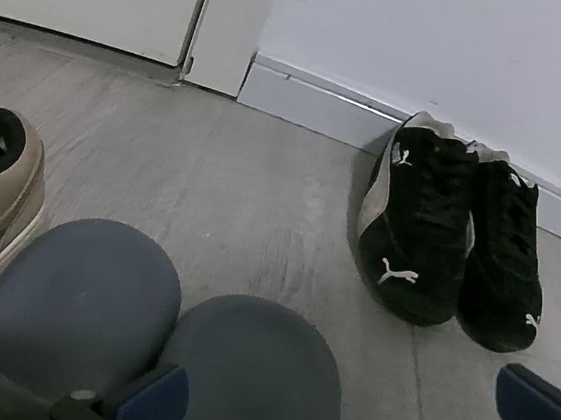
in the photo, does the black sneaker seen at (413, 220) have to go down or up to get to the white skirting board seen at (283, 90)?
up
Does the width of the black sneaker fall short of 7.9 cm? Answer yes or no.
no
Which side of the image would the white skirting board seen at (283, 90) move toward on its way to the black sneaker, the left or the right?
right
